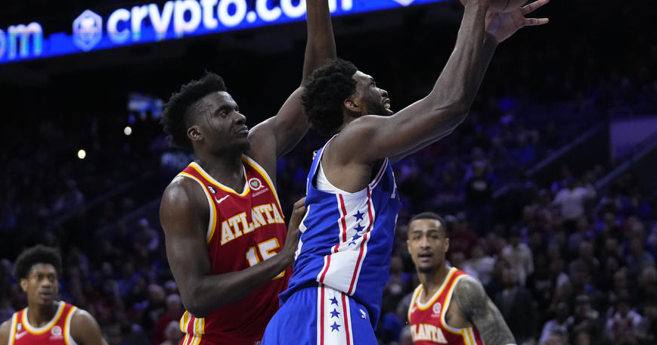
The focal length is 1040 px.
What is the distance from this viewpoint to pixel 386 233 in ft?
12.3

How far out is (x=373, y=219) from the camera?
12.2 ft

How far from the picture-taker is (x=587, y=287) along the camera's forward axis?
11.1 meters

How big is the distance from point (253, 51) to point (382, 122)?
802 inches

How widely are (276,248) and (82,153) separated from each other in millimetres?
19816

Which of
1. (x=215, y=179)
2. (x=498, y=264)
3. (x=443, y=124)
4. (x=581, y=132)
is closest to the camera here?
(x=443, y=124)

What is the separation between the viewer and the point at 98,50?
21486 mm

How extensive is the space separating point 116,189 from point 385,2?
282 inches

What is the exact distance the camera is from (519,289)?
10.6 m

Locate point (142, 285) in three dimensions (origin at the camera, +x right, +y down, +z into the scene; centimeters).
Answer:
(-262, 159, 1482)

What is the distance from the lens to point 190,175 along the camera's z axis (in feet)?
13.9

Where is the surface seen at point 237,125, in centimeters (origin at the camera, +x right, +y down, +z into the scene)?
(-37, -19, 431)

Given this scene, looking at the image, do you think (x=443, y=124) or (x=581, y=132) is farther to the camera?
(x=581, y=132)

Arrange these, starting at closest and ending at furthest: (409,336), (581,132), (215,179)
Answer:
(215,179)
(409,336)
(581,132)

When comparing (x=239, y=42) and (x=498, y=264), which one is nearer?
(x=498, y=264)

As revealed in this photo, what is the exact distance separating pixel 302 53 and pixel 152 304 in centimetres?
1107

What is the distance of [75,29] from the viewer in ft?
70.1

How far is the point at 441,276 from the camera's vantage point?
6026mm

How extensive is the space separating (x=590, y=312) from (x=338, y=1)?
31.1ft

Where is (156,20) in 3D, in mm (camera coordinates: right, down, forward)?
(-3304, -2909, 20226)

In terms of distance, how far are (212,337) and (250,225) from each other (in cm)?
49

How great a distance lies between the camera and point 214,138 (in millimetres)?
4311

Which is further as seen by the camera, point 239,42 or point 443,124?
point 239,42
